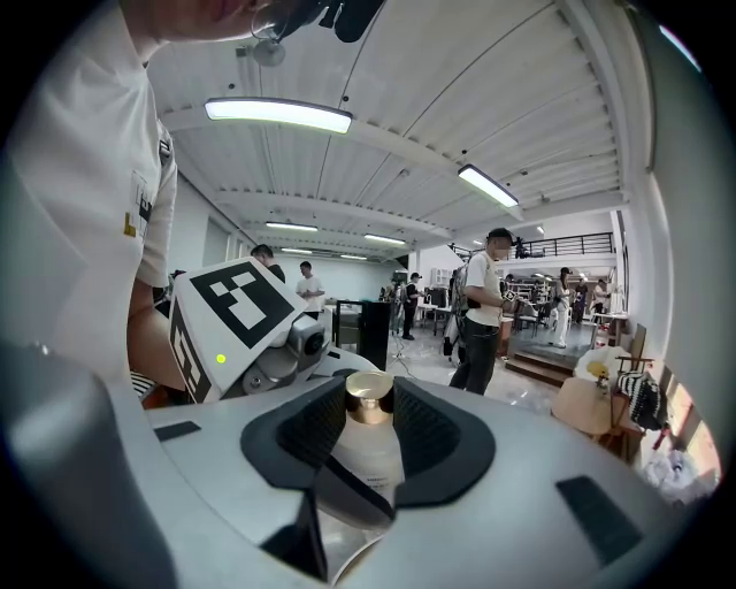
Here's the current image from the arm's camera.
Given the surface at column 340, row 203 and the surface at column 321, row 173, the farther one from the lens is the surface at column 340, row 203.
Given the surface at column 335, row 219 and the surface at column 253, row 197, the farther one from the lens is the surface at column 335, row 219.
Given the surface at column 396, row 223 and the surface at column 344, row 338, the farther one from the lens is the surface at column 396, row 223.
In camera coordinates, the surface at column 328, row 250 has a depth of 5.36 m.
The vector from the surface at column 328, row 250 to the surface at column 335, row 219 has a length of 1.45 m.
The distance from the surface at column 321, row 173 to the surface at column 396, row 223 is 2.02 m.
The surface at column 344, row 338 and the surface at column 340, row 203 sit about 2.61 m from each other.
